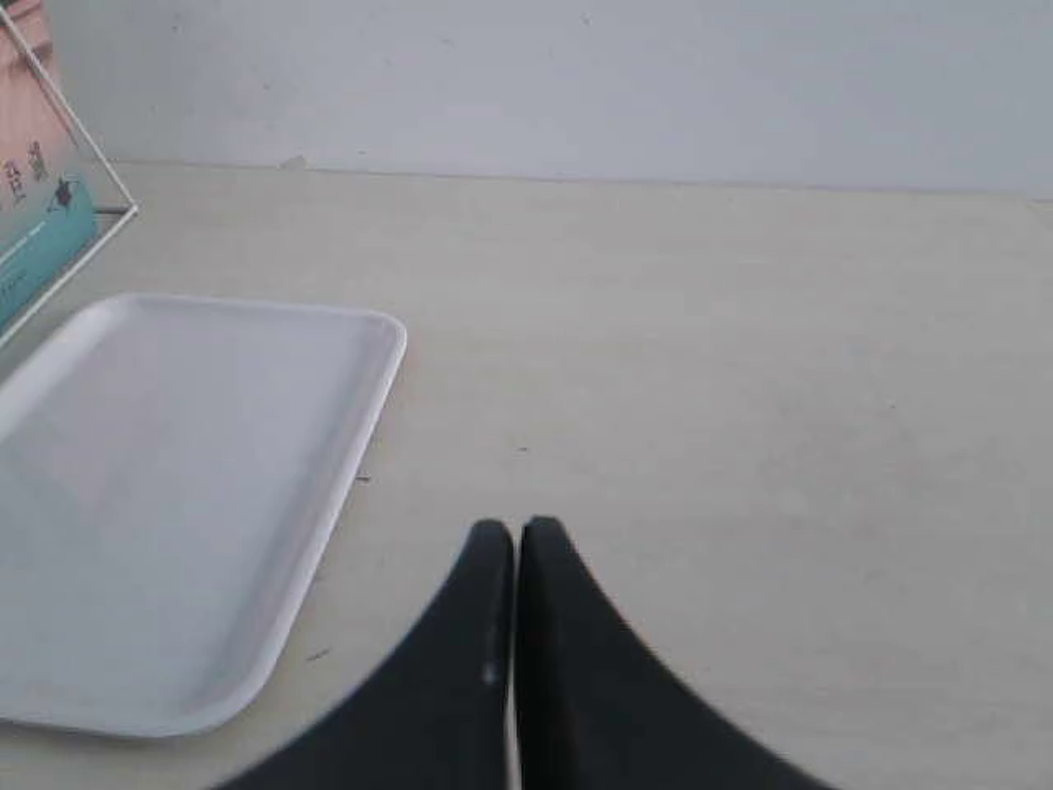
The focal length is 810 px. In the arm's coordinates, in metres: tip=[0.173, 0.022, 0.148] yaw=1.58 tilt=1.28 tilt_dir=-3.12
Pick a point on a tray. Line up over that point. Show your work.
Tray: at (166, 496)
Going straight down, the gripper lands: below the picture
Gap right in the picture ≈ -0.162 m
Gap up in the picture ≈ 0.183 m
Picture right, in the arm's axes = (cos(yaw), sin(yaw)) = (cos(1.58), sin(1.58)) = (-0.009, 1.000)
Picture up, in the arm's axes = (-sin(yaw), cos(yaw)) = (-1.000, -0.009)
Move = gap right · picture right + gap up · picture up = -0.162 · (-0.009, 1.000) + 0.183 · (-1.000, -0.009) = (-0.182, -0.164) m
Goal = tip + move = (0.173, 0.022) + (-0.182, -0.164) = (-0.009, -0.142) m
Distance to move = √((-0.182)² + (-0.164)²) = 0.245 m
Lined up before the move (within 0.02 m)? 0.245 ≥ 0.02, so no
